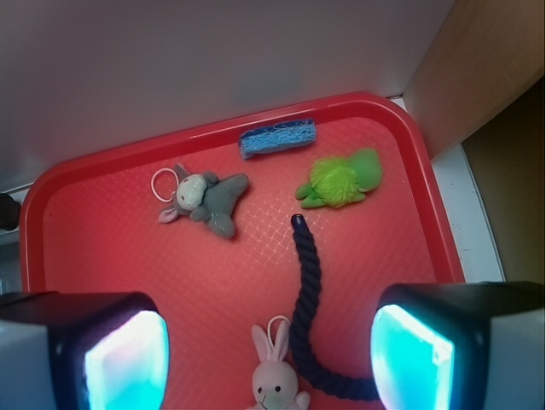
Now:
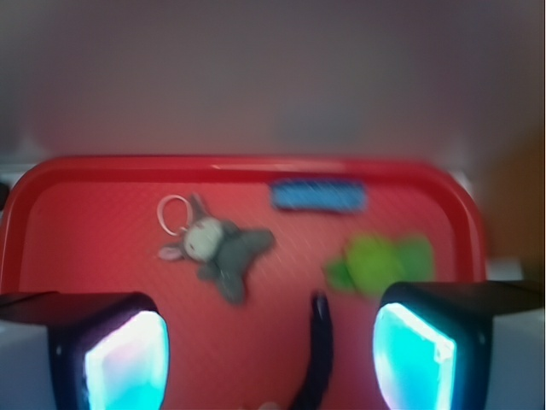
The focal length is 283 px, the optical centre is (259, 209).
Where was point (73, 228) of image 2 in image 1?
[83, 219]
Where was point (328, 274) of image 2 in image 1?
[300, 198]
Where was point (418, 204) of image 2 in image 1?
[360, 125]
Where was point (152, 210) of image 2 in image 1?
[146, 187]
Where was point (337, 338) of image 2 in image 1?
[320, 248]
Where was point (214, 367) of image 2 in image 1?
[225, 298]
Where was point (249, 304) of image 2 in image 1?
[242, 239]
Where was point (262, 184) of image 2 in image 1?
[232, 144]
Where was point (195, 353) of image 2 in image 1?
[207, 290]
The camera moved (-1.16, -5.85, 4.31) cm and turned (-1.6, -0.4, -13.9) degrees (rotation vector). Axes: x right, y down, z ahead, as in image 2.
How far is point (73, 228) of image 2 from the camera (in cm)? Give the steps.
In image 1: (83, 219)
Lens distortion: too large to triangulate
Estimated depth ≈ 24.1 cm
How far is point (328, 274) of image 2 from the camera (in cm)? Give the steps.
In image 1: (300, 198)
Lens distortion: small
With the camera's turn undone = (300, 198) rotated by (1.6, 0.4, 13.9) degrees = (304, 201)
Shift in y = 201 - 274 = -73 px
Pixels from centre = 201 - 209 = -8 px
Depth = (focal length · move down - pixels from centre · move ahead) / shift = (283 · (-5.85) - (-8) · 4.31) / (-73) = (-1655.55 - (-34.48)) / (-73) = -1621.07 / (-73) = 22.2 cm
